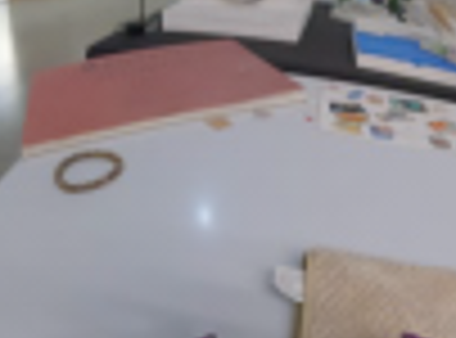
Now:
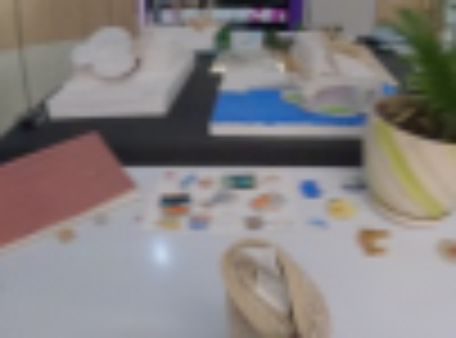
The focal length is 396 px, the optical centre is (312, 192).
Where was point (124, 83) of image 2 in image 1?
[251, 6]
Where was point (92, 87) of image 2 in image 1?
[215, 5]
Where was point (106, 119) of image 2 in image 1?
[232, 36]
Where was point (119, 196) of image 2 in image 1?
[282, 94]
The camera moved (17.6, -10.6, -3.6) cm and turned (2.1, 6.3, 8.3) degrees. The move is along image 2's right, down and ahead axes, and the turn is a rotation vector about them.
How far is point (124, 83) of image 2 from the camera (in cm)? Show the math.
Match in image 1: (251, 6)
Lens distortion: too large to triangulate
Depth ~ 89.7 cm
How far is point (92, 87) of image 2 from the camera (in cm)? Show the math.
Match in image 1: (215, 5)
Lens distortion: too large to triangulate
Depth ~ 86.5 cm
